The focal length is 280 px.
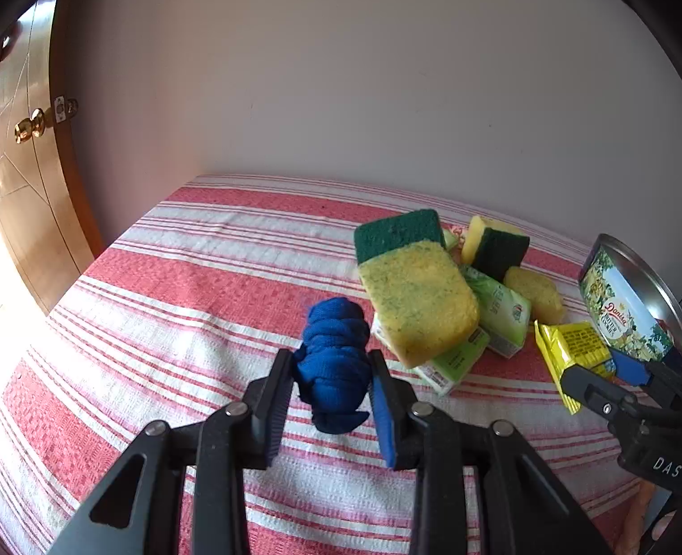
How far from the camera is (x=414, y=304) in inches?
5.67

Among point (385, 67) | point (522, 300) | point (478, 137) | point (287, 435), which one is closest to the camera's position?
point (287, 435)

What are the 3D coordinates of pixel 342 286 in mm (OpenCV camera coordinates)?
(1, 7, 225)

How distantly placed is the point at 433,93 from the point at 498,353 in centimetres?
34.9

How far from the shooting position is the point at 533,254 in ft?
1.020

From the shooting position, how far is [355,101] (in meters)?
0.341

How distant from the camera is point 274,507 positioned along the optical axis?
0.096 metres

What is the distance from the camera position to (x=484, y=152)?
0.353 meters

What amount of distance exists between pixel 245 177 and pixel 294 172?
80 millimetres

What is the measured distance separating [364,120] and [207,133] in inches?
10.49

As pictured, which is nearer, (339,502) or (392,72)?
(339,502)

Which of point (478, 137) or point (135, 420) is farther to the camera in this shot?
point (478, 137)

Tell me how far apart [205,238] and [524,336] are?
12.06 inches

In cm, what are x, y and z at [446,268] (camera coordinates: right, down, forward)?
(6.2, -0.6, 15.4)

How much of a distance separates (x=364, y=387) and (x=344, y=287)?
0.435 feet

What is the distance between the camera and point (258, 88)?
0.339 meters

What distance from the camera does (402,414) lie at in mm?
72

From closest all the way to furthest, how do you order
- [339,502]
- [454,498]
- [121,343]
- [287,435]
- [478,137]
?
[454,498], [339,502], [287,435], [121,343], [478,137]

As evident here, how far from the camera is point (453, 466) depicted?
5.1 cm

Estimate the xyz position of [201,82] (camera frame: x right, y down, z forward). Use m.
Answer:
(-0.227, -0.330, 0.329)

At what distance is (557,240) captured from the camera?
368mm

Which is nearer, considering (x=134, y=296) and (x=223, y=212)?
(x=134, y=296)

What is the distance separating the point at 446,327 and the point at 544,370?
0.127m
